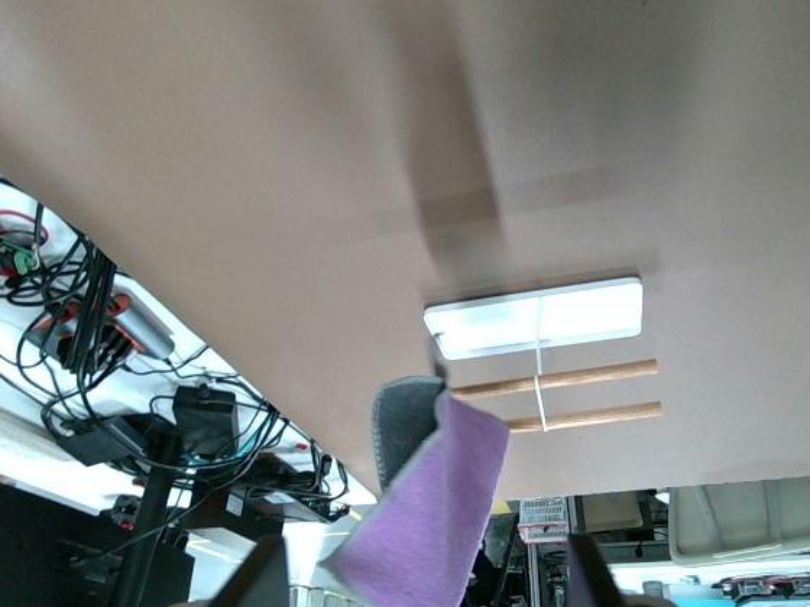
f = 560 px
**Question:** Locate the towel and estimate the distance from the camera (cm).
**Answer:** (434, 500), 30.8 centimetres

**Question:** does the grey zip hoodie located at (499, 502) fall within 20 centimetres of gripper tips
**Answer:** I can't see the grey zip hoodie here.

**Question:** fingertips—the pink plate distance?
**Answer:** I can't spot any pink plate.

